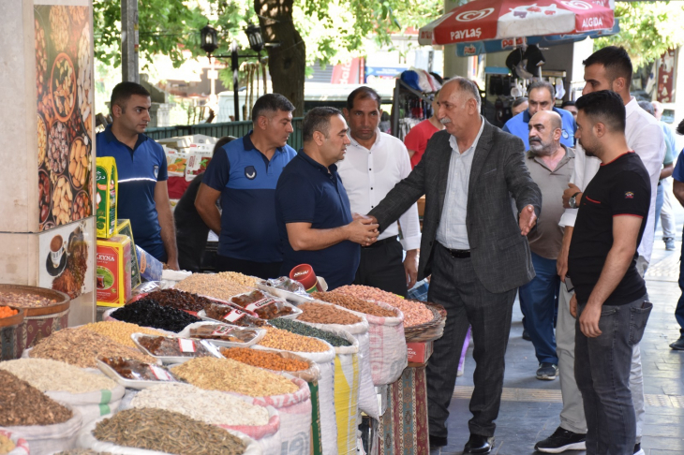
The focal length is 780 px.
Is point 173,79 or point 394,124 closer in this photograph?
point 394,124

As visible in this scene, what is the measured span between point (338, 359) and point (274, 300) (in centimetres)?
69

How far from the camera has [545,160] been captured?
6.19 m

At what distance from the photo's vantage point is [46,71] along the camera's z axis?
308 centimetres

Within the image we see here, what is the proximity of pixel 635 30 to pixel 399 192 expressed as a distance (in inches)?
900

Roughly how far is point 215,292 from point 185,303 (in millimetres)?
285

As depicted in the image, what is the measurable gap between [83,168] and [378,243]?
95.1 inches

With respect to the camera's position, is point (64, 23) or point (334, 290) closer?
point (64, 23)

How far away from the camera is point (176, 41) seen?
54.9 ft

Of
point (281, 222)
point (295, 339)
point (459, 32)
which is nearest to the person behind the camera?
point (295, 339)

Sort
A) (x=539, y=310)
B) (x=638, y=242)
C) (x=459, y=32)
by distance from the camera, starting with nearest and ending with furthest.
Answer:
(x=638, y=242), (x=539, y=310), (x=459, y=32)

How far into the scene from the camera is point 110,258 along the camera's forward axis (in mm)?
3568

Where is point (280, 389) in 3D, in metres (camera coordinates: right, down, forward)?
(-0.20, 0.53, 2.54)

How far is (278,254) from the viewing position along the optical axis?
17.8 ft

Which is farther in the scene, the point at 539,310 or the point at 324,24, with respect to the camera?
the point at 324,24

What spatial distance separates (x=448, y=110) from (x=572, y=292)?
133cm

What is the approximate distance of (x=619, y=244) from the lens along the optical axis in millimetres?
3715

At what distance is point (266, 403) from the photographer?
245cm

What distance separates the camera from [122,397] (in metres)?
2.47

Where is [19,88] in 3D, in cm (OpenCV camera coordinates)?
(-122, -53, 295)

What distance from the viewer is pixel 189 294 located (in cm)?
369

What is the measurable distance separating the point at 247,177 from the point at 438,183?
55.0 inches

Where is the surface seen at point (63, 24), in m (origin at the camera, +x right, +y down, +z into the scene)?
(-1.15, -0.84, 3.22)
